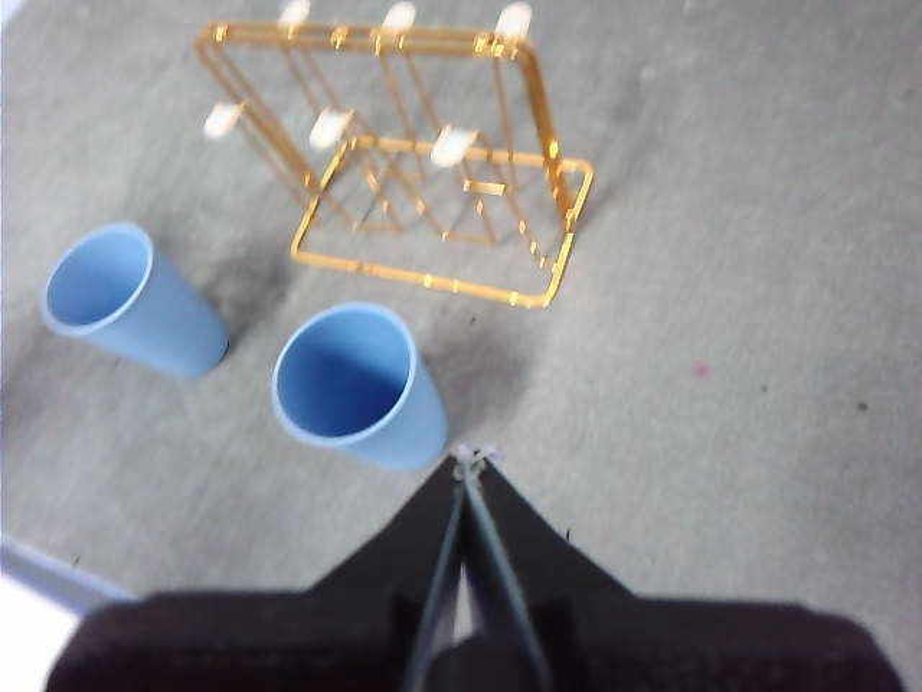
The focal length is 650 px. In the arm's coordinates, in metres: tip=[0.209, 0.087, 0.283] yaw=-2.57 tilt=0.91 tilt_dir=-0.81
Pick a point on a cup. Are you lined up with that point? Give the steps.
Cup: at (353, 389)
Spot straight below the gripper: (579, 628)
Error right in the image ≈ -0.132 m
Error up in the image ≈ 0.138 m
Image right, in the arm's axes = (cos(yaw), sin(yaw)) = (cos(-2.57), sin(-2.57)) = (-0.841, -0.541)
Image up, in the arm's axes = (-sin(yaw), cos(yaw)) = (0.541, -0.841)
Move = error right × image right + error up × image up = -0.132 × (-0.841, -0.541) + 0.138 × (0.541, -0.841) = (0.186, -0.045) m
Target = tip + move = (0.209, 0.087) + (0.186, -0.045) = (0.395, 0.042) m
Length of the move = √(0.186² + (-0.045)²) = 0.191 m
Lined up (within 0.02 m)? 0.191 ≥ 0.02, so no
